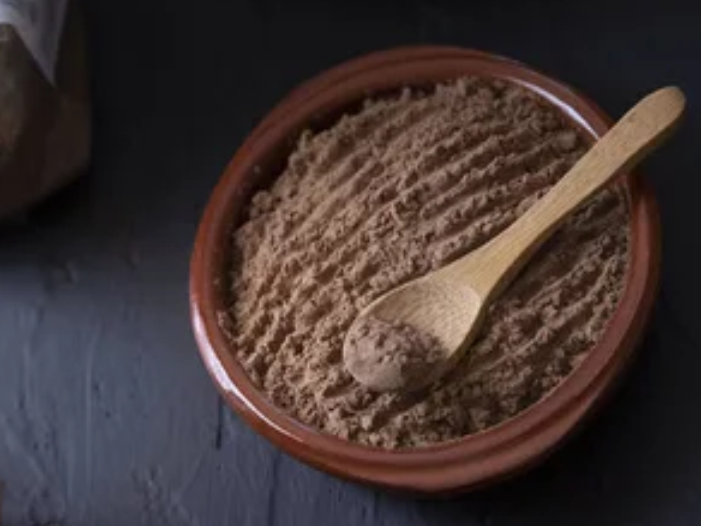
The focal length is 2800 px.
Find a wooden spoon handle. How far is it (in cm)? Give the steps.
Pixel: (574, 190)
Edge pixels: (471, 284), (682, 94)
Size in the image = sqrt((682 - 471)^2 + (284 - 94)^2) = 284 px
Real size: about 7.1 cm
Distance = focal length * real size / size in the image = 2800 * 7.1 / 284 = 70.0 cm
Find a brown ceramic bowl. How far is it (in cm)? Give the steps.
Pixel: (474, 447)
Edge pixels: (272, 111), (550, 447)
Size in the image = sqrt((550 - 272)^2 + (447 - 111)^2) = 436 px
Real size: about 10.9 cm
Distance = focal length * real size / size in the image = 2800 * 10.9 / 436 = 70.0 cm
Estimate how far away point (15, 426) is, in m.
0.752
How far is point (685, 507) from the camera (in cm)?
71.1
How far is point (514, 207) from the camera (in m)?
0.719
